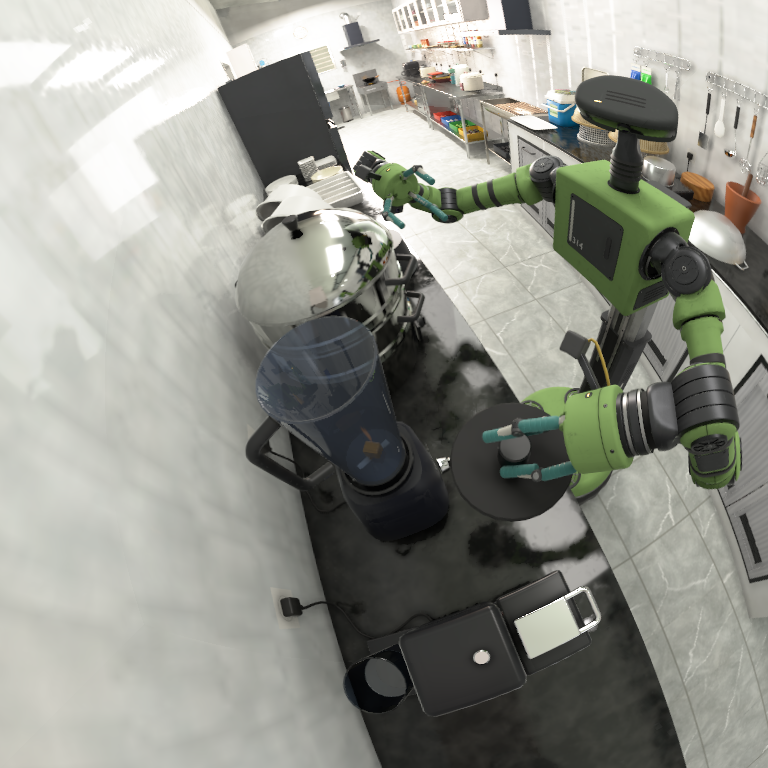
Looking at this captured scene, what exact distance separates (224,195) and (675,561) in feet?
8.386

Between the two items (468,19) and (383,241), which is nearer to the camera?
(383,241)

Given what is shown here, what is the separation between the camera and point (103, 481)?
291mm

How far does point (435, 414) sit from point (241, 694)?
0.759 m

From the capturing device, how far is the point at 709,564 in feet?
3.359

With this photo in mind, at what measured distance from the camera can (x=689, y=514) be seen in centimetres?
119.7

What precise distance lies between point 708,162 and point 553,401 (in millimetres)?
1702

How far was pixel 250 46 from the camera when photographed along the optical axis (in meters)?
4.677

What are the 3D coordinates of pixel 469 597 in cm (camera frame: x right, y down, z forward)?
(18.1, 45.2, 64.4)

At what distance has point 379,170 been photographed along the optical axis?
2.060ft

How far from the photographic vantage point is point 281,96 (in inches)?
72.89

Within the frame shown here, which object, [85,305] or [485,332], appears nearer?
[85,305]

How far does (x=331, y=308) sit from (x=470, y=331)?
514 mm

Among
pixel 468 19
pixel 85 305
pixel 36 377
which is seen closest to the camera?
pixel 36 377

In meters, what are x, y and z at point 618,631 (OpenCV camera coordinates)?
(0.492, 0.520, 0.502)

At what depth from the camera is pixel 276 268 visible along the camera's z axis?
0.683 m

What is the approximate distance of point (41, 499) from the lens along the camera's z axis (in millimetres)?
200

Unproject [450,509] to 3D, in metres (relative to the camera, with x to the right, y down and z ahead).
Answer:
(0.152, 0.287, 0.768)

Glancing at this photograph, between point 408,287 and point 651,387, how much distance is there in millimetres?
1041

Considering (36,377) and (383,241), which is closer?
(36,377)

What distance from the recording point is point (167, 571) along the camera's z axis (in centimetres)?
32.4

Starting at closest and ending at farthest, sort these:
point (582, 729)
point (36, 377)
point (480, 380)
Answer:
point (36, 377) < point (582, 729) < point (480, 380)

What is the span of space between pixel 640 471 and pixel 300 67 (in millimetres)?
3221
